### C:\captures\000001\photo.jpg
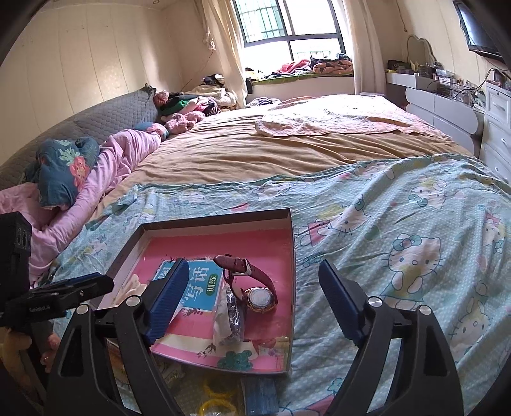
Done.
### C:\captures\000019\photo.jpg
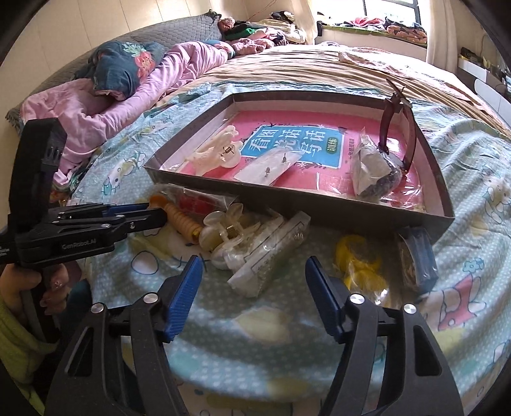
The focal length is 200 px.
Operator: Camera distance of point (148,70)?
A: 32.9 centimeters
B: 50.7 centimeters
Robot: B
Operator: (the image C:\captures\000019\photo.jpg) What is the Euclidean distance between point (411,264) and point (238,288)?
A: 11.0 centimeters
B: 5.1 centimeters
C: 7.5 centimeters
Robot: A
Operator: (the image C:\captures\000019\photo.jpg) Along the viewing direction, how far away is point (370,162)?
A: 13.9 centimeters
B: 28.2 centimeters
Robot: A
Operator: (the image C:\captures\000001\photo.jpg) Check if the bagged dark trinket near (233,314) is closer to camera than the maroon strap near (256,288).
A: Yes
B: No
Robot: A
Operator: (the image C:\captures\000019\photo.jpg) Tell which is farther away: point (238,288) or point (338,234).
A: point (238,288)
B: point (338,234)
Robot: B
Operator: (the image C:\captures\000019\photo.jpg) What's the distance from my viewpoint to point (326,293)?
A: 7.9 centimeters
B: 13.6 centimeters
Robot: A
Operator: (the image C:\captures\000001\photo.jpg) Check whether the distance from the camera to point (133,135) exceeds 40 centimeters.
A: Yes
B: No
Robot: A
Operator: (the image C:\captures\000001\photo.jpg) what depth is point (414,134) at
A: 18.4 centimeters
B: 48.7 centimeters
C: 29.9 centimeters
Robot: B
